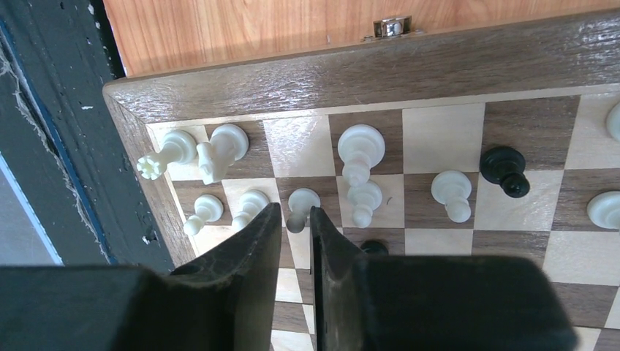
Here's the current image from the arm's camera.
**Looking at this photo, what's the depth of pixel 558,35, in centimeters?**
about 10.4 centimetres

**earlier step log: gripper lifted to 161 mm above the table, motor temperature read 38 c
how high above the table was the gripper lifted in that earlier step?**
161 mm

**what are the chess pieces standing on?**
a checkered chess board

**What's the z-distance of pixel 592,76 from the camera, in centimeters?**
about 10.7 centimetres

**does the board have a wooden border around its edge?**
yes, there's a brown wooden border along the edge.

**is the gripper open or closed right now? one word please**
closed

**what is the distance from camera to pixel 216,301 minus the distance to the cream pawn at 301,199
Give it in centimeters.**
about -10.4 centimetres

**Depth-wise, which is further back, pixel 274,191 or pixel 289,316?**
pixel 289,316

